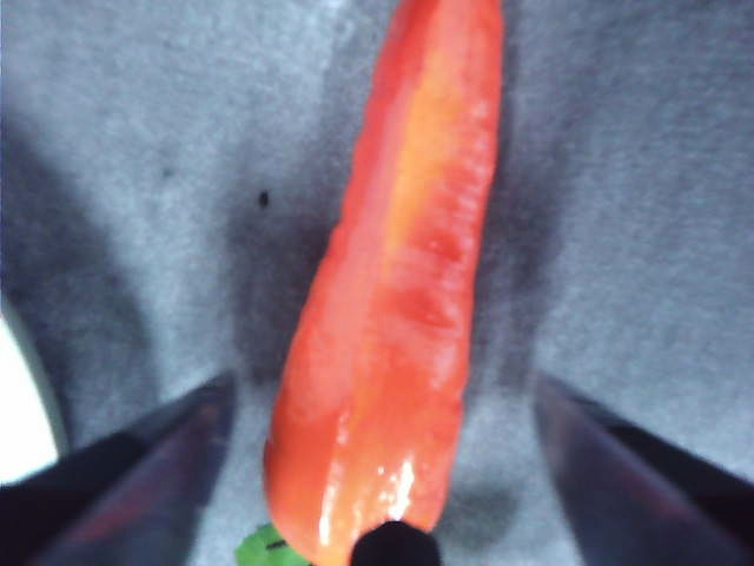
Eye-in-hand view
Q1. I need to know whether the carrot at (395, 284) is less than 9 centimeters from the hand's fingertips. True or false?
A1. True

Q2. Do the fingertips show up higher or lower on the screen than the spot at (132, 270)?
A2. Lower

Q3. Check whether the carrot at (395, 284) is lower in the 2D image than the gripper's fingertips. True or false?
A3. False

